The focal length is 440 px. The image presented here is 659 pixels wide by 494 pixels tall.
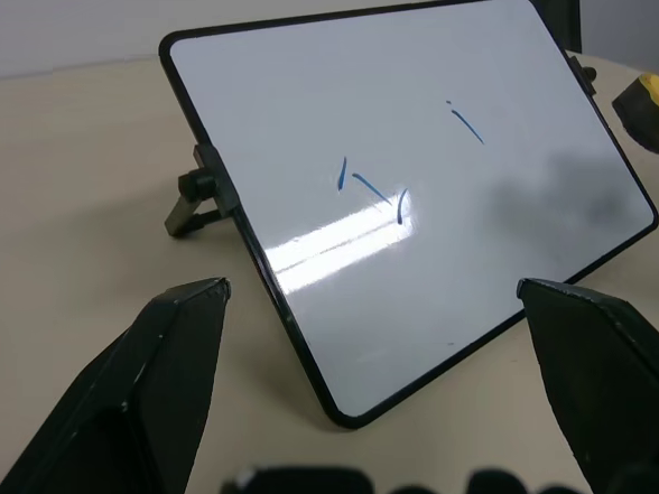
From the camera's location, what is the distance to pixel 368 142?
23.4cm

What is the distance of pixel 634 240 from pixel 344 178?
0.206 metres

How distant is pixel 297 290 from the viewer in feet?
0.645

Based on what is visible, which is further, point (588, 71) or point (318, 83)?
point (588, 71)

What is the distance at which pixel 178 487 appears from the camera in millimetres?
72

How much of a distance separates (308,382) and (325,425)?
0.023m

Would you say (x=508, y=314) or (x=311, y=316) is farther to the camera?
(x=508, y=314)

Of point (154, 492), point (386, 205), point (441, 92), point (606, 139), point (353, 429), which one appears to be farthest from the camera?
point (606, 139)

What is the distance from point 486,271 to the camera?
0.234 meters

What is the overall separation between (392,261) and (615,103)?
132mm

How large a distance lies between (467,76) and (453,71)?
0.035 feet

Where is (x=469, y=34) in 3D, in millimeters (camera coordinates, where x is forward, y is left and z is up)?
(291, -92, 140)

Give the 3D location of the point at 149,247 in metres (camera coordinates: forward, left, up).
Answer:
(0.287, 0.115, 0.000)

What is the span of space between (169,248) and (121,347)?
23.1 centimetres

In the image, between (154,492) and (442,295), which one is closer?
(154,492)

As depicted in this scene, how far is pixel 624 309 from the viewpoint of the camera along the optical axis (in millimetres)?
73

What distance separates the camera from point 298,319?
0.633ft

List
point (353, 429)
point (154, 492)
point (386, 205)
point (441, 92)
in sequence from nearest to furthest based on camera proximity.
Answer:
point (154, 492) < point (353, 429) < point (386, 205) < point (441, 92)

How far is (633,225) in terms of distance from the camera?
0.950 ft

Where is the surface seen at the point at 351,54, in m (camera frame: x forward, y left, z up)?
(0.249, -0.012, 0.108)

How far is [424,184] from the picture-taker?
0.238 meters

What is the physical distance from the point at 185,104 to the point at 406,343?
15.1 cm

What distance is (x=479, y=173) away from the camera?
0.836ft
